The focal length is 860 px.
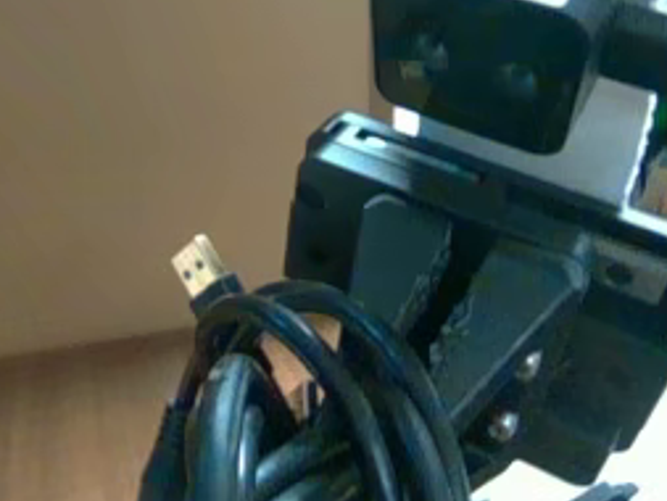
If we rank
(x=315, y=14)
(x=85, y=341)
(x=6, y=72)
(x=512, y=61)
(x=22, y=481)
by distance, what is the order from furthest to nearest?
(x=85, y=341), (x=315, y=14), (x=6, y=72), (x=22, y=481), (x=512, y=61)

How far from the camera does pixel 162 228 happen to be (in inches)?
33.71

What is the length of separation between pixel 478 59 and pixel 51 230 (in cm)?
72.4

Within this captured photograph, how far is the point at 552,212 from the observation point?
8.29 inches

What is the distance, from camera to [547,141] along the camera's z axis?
0.180 meters

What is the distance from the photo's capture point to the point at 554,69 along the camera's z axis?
0.540ft

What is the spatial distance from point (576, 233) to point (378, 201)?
4.5 cm

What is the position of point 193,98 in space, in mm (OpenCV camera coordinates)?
(-135, -144, 815)

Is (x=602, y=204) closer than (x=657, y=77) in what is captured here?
No

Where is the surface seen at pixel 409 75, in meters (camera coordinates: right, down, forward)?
(0.015, -0.037, 0.184)

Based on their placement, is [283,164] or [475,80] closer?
[475,80]

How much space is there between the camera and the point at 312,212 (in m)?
0.221

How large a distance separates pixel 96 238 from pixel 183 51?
0.205 metres

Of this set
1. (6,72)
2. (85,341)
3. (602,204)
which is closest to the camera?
(602,204)

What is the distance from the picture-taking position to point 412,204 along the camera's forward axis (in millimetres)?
205

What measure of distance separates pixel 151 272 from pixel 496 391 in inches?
28.53

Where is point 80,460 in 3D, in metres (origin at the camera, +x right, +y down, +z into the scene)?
(-0.217, 0.179, 0.707)

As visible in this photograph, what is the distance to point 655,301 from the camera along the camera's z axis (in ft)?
0.671

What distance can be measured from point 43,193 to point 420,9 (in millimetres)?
710

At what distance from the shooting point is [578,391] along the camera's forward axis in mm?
219

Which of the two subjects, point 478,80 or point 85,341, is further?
point 85,341

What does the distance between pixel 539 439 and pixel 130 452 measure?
0.558 m

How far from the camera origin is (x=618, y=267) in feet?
0.669
